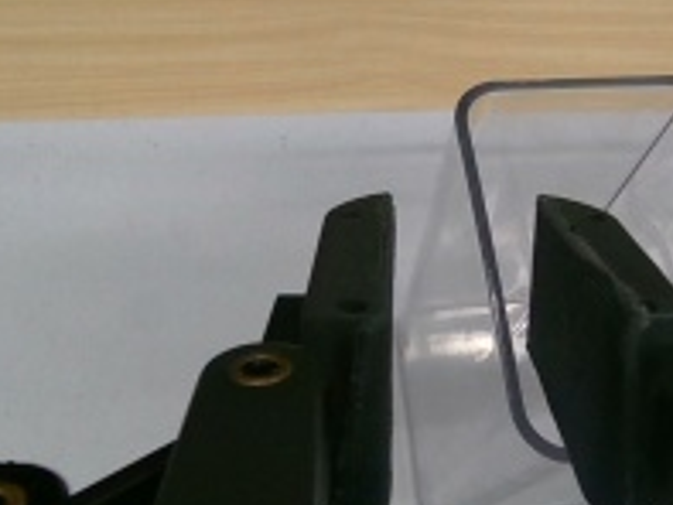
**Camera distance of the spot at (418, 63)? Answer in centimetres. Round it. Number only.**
27

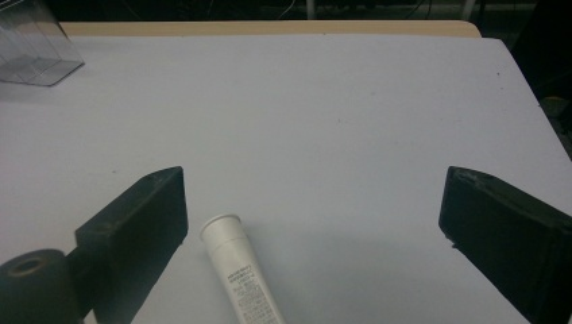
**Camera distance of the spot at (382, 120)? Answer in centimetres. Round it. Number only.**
25

